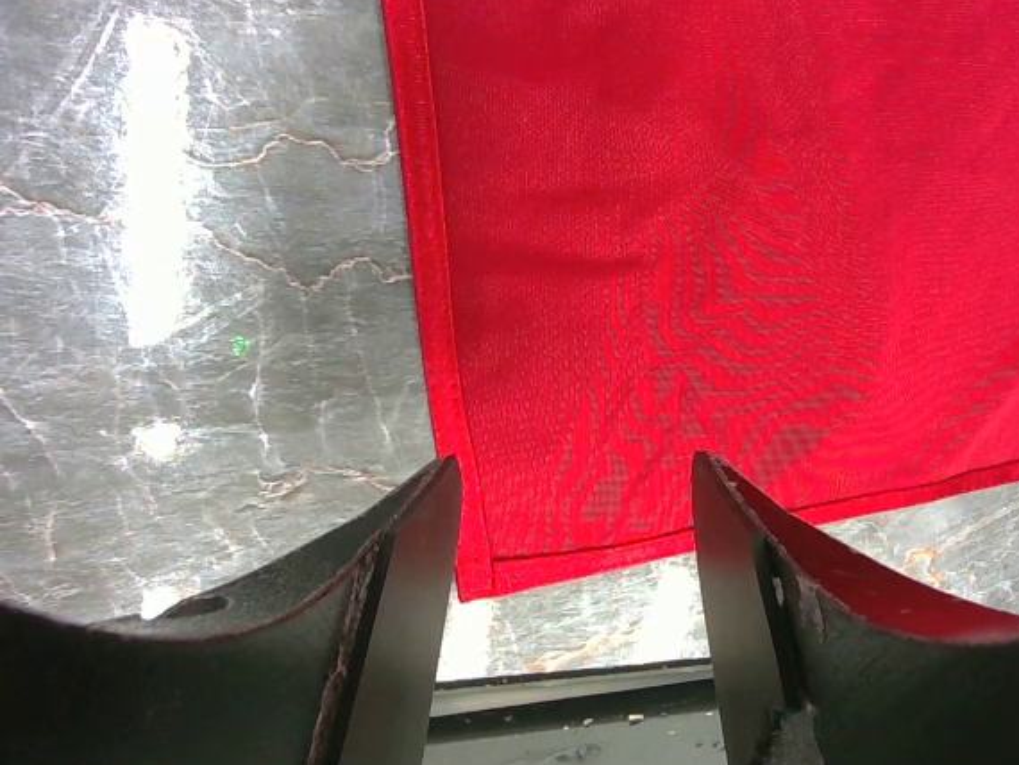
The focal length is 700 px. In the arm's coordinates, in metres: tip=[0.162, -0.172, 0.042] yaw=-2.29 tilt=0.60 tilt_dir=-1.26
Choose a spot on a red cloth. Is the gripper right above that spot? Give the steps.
Red cloth: pixel (792, 217)
Spot straight below the gripper: (529, 414)
Offset right in the picture ≈ 0.072 m
Offset up in the picture ≈ 0.047 m
Picture right, in the arm's axes = (cos(yaw), sin(yaw)) = (cos(-2.29), sin(-2.29)) = (-0.659, -0.752)
Picture up, in the arm's axes = (-sin(yaw), cos(yaw)) = (0.752, -0.659)
Move = offset right · picture right + offset up · picture up = 0.072 · (-0.659, -0.752) + 0.047 · (0.752, -0.659) = (-0.012, -0.085) m
Target = tip + move = (0.162, -0.172) + (-0.012, -0.085) = (0.150, -0.257) m
Length of the move = √((-0.012)² + (-0.085)²) = 0.086 m
Lined up (within 0.02 m)? 0.086 ≥ 0.02, so no
